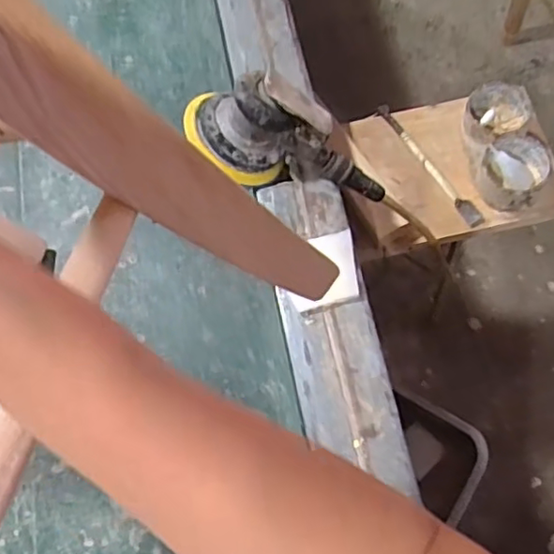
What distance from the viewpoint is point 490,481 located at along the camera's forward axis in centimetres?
118.0

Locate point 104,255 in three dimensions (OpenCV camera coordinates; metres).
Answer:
(-0.083, -0.010, 0.307)

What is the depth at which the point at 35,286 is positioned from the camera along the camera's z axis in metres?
0.185

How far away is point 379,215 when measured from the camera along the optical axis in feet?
2.447

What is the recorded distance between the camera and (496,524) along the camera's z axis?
45.62 inches

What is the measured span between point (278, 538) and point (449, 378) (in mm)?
1097

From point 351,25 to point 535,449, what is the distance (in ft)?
3.713

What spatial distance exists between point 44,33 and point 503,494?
1.166 meters

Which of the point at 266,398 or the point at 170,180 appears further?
the point at 266,398

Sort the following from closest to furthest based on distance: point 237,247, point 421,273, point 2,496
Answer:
point 2,496 → point 237,247 → point 421,273

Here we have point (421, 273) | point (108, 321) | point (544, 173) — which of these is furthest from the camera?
point (421, 273)

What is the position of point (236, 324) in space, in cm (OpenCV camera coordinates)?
(-3.9, 4.7, 61.8)

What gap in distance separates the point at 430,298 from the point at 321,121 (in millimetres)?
723

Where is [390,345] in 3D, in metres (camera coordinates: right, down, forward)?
(0.247, 0.149, 1.341)

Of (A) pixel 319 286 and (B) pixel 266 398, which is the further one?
(B) pixel 266 398

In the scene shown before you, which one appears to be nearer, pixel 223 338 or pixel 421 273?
pixel 223 338

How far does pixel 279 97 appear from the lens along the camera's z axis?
0.620 meters

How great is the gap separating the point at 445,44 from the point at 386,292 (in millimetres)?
706

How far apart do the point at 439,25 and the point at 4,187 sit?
4.188ft

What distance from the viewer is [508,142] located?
29.94 inches

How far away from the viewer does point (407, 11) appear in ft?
5.333

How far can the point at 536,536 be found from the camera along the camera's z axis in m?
1.131

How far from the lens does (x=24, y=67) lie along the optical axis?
264 mm
